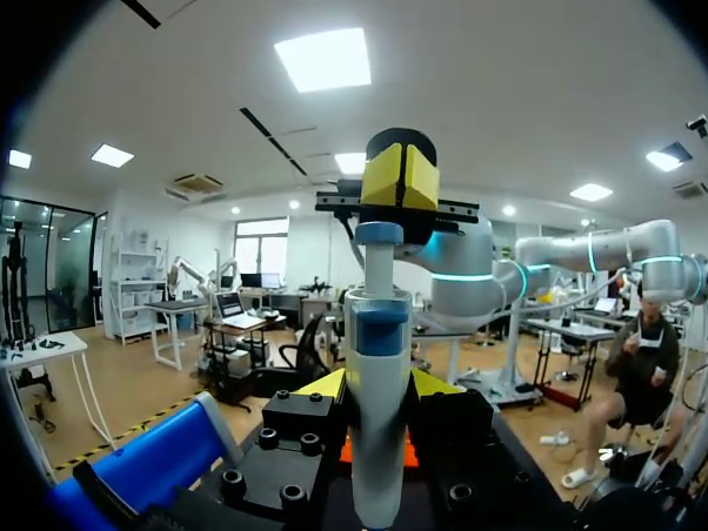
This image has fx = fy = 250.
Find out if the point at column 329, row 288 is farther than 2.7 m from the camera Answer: Yes.
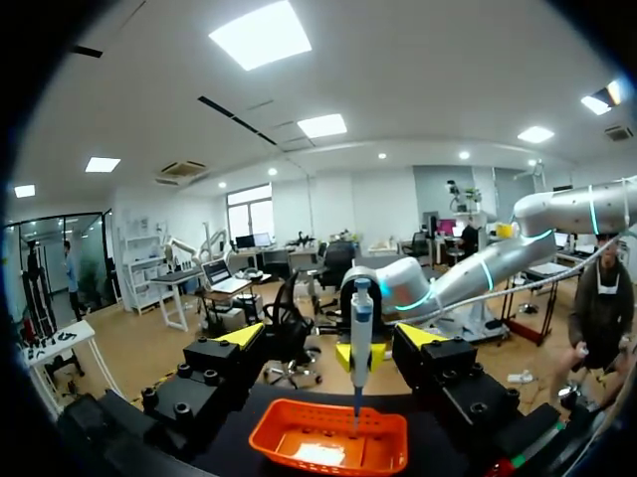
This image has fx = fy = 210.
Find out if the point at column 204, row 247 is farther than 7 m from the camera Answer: No.
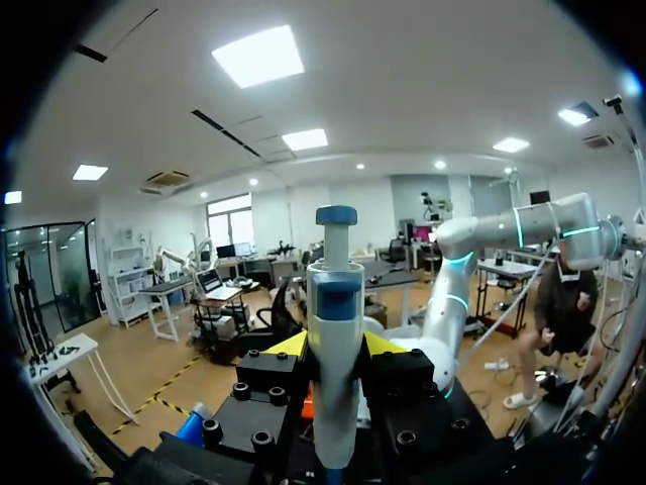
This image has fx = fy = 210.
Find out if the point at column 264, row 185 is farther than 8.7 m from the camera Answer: No.
